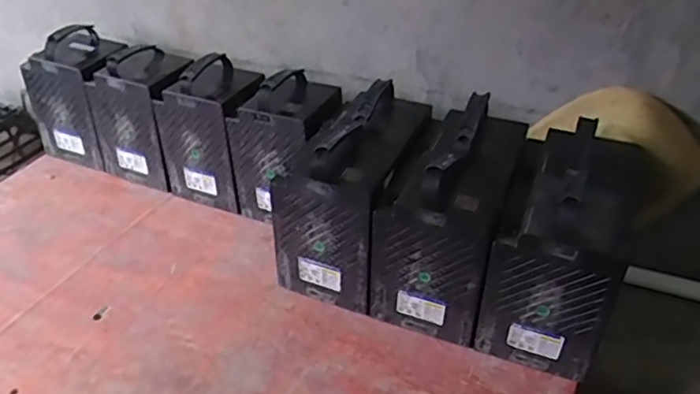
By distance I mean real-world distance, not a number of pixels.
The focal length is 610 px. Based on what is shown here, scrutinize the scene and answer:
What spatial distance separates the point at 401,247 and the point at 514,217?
6.72 inches

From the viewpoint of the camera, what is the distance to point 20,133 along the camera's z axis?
1.647 metres

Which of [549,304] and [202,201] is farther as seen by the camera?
[202,201]

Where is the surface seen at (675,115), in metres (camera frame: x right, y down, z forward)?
(0.568, -0.142, 1.062)

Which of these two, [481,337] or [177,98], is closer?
[481,337]

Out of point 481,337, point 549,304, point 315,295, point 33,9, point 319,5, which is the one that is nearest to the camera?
point 549,304

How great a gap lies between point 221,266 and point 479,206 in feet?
1.675

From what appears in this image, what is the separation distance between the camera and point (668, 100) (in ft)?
3.557

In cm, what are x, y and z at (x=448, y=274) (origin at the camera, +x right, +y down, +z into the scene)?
(14.7, 11.6, 91.3)

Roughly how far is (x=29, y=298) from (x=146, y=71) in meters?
0.493

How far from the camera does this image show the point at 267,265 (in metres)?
1.125

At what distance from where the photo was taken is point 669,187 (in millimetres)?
1032

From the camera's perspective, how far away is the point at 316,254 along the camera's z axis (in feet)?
3.287

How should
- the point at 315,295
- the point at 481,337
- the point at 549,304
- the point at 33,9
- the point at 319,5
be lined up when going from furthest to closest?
1. the point at 33,9
2. the point at 319,5
3. the point at 315,295
4. the point at 481,337
5. the point at 549,304

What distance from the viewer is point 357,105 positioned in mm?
1077

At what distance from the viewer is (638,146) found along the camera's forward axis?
1049mm

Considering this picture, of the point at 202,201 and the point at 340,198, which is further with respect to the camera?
the point at 202,201

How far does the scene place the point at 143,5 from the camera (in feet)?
4.418

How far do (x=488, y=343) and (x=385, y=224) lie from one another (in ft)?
0.854

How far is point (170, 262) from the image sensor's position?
1.149 m

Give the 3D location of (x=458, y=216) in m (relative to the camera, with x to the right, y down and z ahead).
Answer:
(0.154, 0.027, 0.862)

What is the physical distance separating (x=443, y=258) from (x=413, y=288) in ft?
0.296

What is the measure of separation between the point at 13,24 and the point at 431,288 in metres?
1.261
